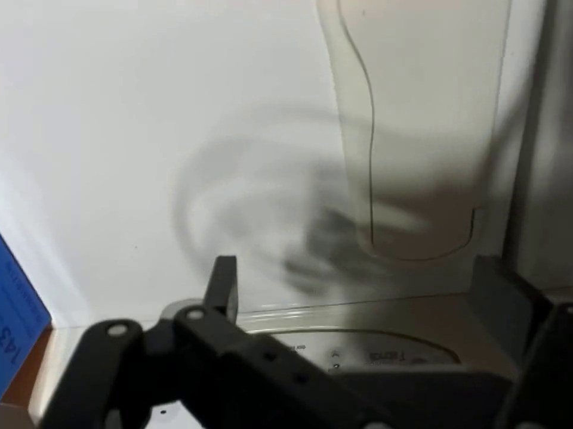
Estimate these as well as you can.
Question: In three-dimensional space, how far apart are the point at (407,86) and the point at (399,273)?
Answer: 19.6 cm

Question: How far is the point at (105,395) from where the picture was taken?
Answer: 8.5 cm

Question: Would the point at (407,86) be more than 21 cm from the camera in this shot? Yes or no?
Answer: yes

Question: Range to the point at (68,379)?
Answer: 9.0 cm

